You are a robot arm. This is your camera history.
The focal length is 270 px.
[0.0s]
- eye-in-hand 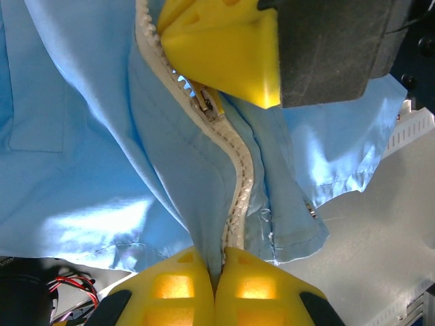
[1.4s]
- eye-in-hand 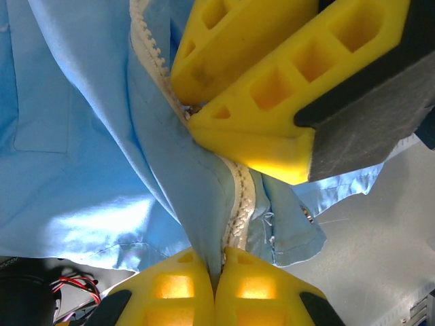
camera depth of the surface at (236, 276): 2.8 inches.
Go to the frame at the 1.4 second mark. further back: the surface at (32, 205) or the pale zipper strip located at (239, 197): The surface at (32, 205).
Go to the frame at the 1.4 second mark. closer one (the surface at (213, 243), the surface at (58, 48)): The surface at (213, 243).
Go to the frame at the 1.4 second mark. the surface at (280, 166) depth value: 3.0 inches.
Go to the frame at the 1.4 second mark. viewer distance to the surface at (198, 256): 3.3 inches.
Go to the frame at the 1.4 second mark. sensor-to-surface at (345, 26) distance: 2.4 inches.
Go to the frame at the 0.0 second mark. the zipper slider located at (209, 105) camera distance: 3.7 inches.
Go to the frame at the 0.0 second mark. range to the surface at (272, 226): 3.9 inches.
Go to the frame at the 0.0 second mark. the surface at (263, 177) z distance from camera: 3.9 inches.
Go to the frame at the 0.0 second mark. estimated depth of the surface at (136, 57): 3.9 inches.
